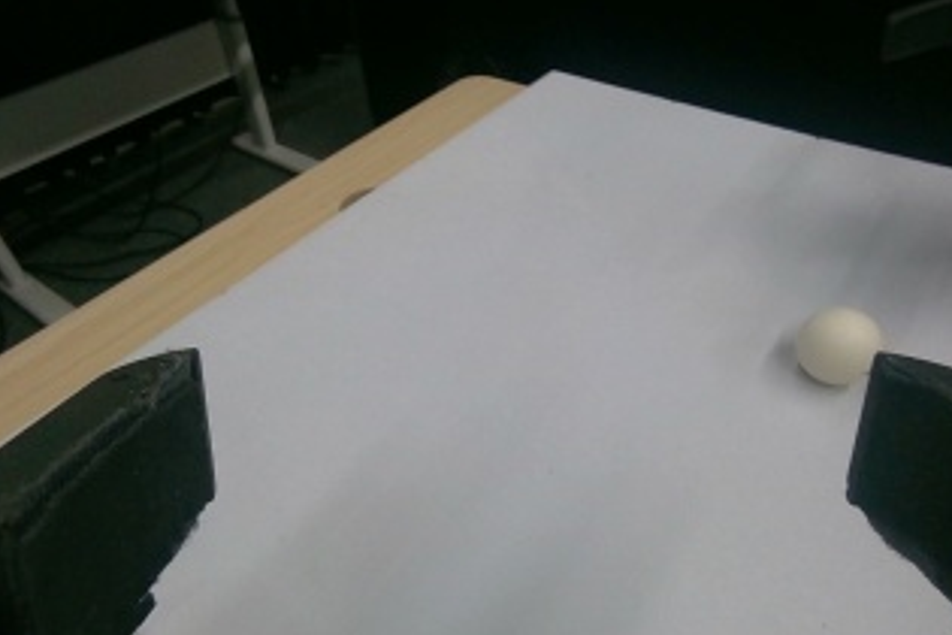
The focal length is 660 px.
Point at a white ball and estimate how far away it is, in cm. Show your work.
Position in the image: (838, 337)
Opposite edges: (816, 376), (858, 313)
Span in the image = √((858 - 816)² + (376 - 313)²) = 76 px
True span ≈ 3.7 cm
Distance = focal length × true span / span in the image = 660 × 3.7 / 76 = 32.1 cm
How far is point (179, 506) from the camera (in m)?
0.074
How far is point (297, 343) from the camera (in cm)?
38.4
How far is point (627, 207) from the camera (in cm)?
47.0
